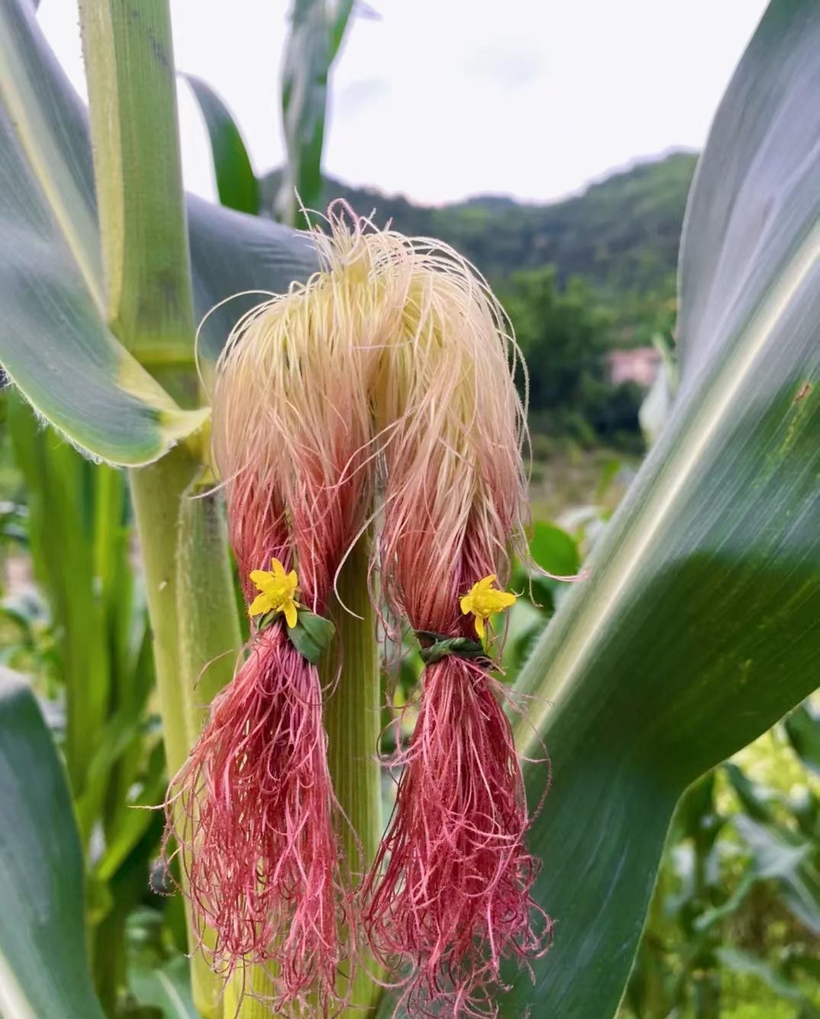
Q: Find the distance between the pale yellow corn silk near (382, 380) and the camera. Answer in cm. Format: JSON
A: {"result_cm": 26.8}
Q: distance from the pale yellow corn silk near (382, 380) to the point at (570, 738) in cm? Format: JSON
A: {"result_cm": 12.1}
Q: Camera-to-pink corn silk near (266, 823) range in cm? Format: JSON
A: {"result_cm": 26.3}
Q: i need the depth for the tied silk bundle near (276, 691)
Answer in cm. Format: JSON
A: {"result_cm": 25.9}
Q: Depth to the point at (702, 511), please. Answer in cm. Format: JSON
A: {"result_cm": 30.5}
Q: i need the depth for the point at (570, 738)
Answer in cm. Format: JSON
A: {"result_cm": 31.2}
